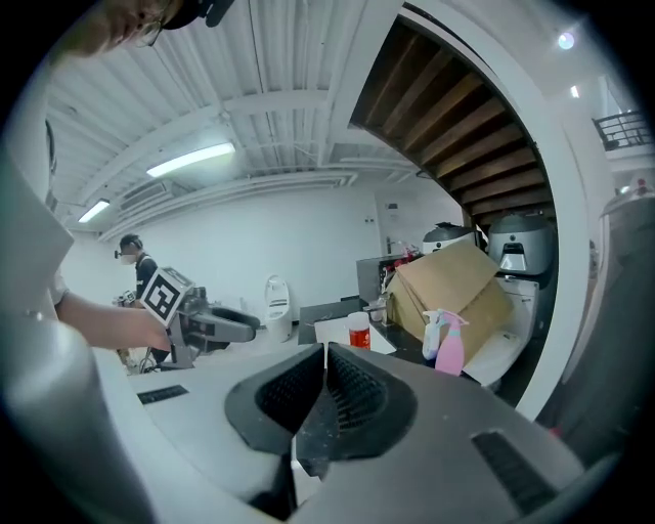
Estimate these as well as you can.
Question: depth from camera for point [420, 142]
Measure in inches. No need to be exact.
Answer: 52 in

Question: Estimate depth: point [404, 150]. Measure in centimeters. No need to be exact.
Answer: 150 cm

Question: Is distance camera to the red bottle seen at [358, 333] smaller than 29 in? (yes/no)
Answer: Yes

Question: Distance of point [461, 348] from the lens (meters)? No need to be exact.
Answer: 0.32 m

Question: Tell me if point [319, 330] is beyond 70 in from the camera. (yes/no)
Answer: No

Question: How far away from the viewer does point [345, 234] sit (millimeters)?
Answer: 2804 mm

